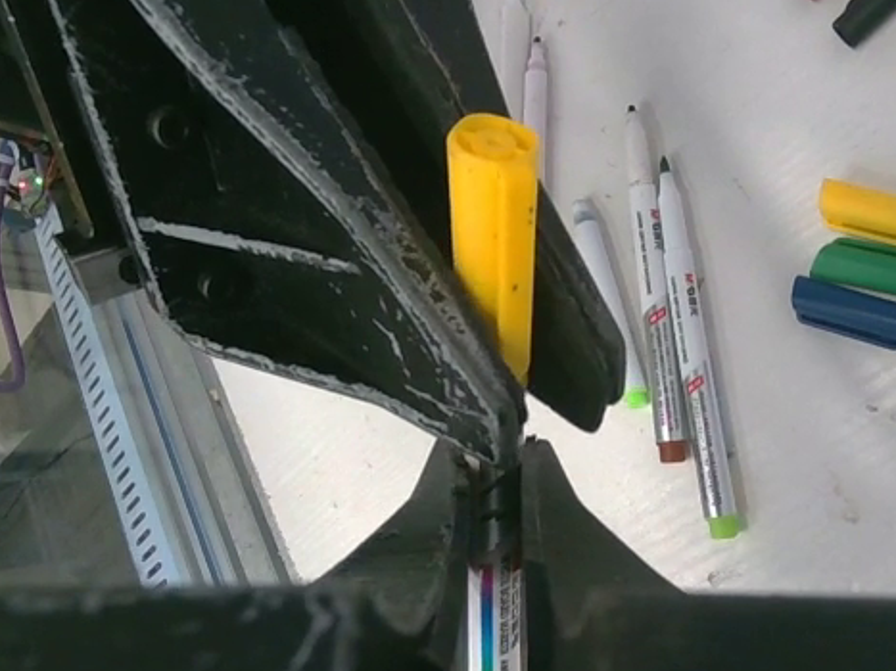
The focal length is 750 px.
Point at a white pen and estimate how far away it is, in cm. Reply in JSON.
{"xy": [643, 198], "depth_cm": 26.8}
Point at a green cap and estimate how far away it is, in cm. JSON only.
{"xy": [864, 265], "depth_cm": 22.6}
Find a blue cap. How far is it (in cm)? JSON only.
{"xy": [825, 305], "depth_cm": 23.1}
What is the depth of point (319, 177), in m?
0.10
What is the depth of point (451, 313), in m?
0.10
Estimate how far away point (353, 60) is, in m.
0.12
